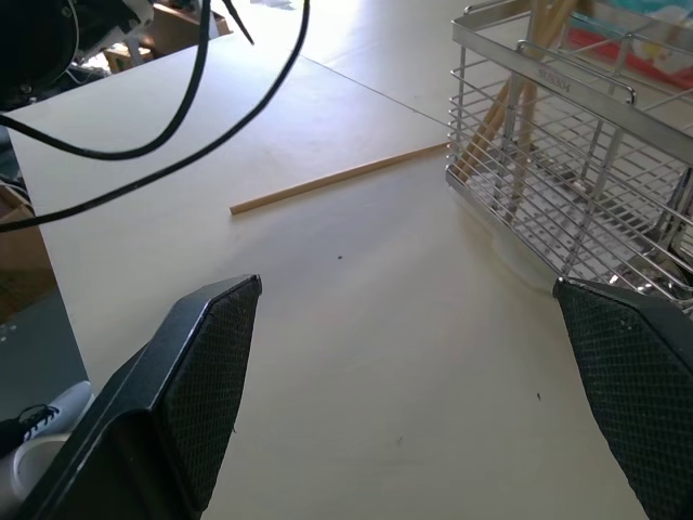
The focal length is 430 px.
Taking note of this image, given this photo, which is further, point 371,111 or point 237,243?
point 371,111

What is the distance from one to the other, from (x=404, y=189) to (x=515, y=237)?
0.366ft

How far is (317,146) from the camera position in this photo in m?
0.457

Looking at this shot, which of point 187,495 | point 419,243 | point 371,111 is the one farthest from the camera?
point 371,111

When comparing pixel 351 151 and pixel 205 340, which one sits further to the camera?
pixel 351 151

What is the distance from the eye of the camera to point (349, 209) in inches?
15.03

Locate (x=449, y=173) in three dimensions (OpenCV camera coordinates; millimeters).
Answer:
(95, -75, 375)

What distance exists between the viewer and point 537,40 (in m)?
0.296

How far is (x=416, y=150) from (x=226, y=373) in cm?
39.1

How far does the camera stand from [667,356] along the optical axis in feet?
0.212

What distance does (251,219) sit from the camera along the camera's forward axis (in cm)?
38.8

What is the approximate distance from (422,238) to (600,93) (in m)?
0.171

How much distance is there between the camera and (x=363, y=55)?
60.8 centimetres

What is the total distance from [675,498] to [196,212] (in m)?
0.394

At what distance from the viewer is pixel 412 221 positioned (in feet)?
1.186

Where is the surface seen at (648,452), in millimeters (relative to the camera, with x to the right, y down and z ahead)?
(50, 31, 69)

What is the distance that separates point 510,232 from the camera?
1.076 feet

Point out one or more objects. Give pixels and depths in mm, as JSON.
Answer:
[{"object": "loose stick", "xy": [337, 177], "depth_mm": 409}]
